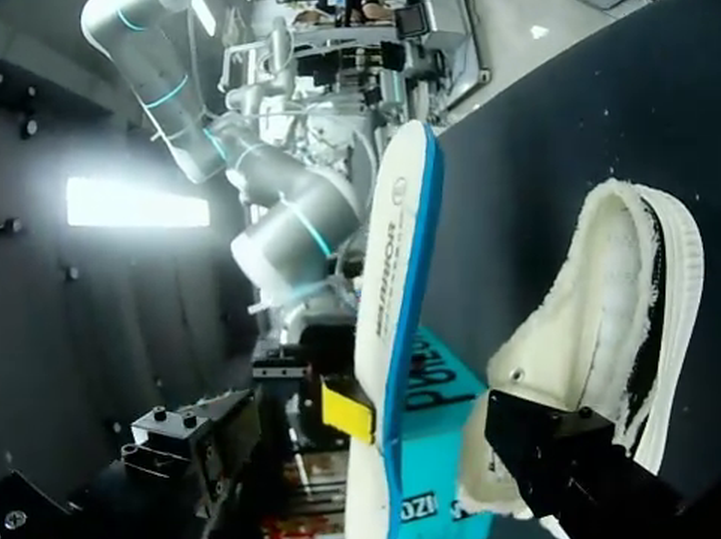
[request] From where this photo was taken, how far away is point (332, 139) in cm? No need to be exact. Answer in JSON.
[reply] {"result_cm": 401}
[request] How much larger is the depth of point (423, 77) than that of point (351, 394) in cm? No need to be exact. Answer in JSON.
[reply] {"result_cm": 186}
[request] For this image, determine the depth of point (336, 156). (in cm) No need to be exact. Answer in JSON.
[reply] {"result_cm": 399}
